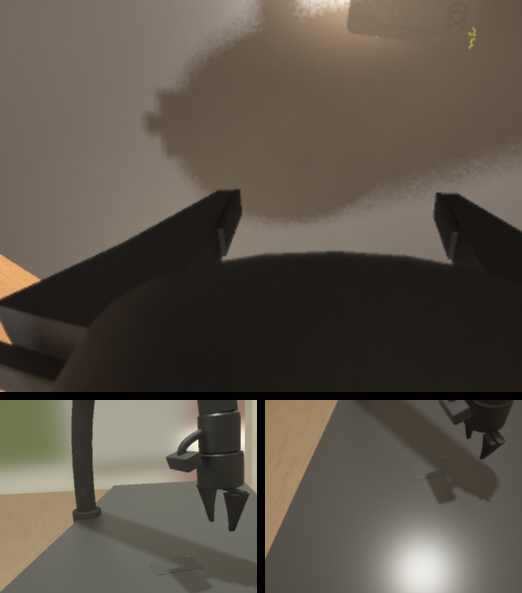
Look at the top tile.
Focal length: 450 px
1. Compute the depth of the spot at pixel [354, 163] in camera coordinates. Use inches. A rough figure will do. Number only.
8
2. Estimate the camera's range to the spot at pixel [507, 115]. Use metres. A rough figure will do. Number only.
0.17
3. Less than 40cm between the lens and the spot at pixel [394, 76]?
yes
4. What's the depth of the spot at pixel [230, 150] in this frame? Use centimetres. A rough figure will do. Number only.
20
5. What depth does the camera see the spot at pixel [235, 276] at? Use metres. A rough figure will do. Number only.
0.04
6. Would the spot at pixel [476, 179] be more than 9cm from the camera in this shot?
yes
